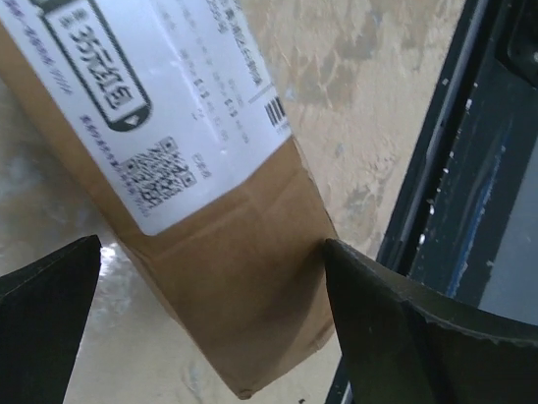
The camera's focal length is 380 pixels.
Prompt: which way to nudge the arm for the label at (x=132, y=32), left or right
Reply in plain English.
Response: Aligning the TCP with the label at (x=132, y=32) requires a shift to the left.

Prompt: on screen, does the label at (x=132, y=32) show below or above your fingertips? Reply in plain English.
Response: The label at (x=132, y=32) appears above the fingertips in the frame.

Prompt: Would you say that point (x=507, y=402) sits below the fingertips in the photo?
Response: Yes.

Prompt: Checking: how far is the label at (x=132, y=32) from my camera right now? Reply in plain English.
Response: The estimated depth of the label at (x=132, y=32) from the camera is 9.6 centimetres.

